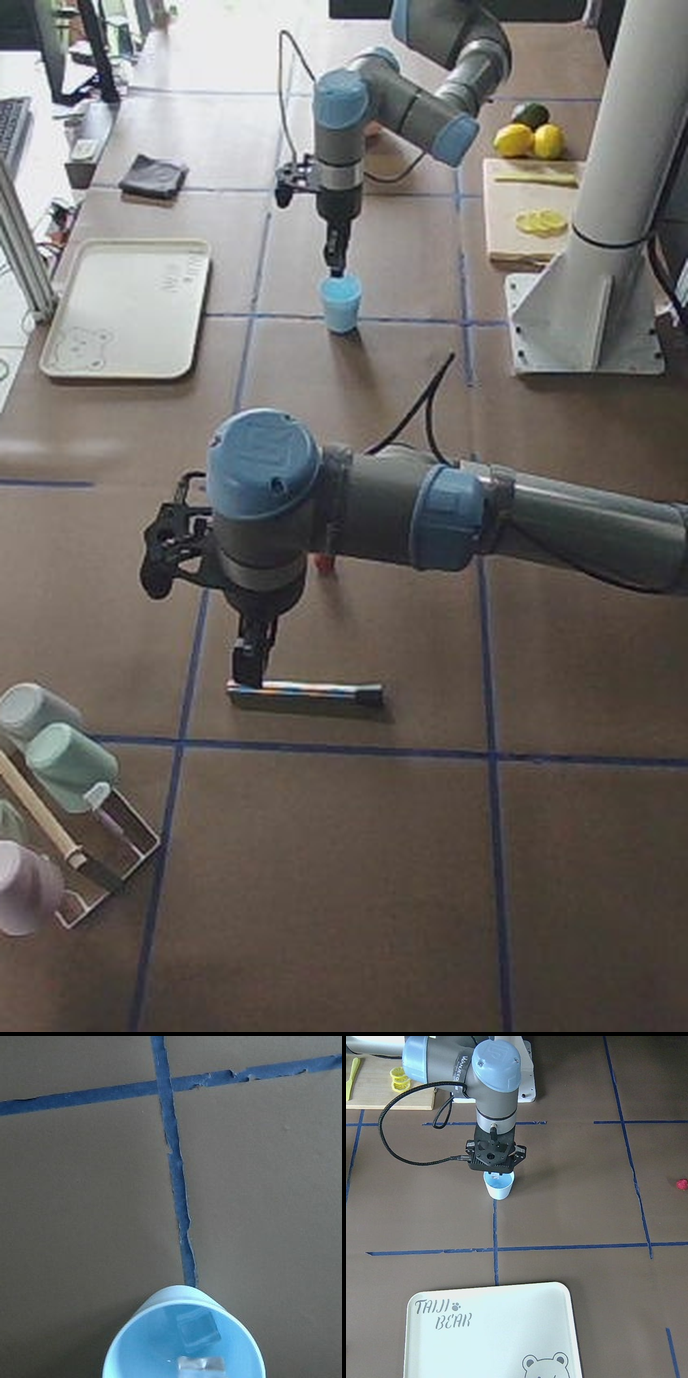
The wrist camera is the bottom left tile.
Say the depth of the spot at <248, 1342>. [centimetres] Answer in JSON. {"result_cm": 18.8}
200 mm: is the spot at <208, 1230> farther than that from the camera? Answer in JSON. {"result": true}
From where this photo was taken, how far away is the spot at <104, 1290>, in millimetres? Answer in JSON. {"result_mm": 261}
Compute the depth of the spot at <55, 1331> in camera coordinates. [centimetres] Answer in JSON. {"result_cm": 26.1}
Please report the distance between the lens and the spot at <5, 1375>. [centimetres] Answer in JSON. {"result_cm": 26.1}
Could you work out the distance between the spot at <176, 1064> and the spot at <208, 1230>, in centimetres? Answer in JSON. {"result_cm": 11.9}
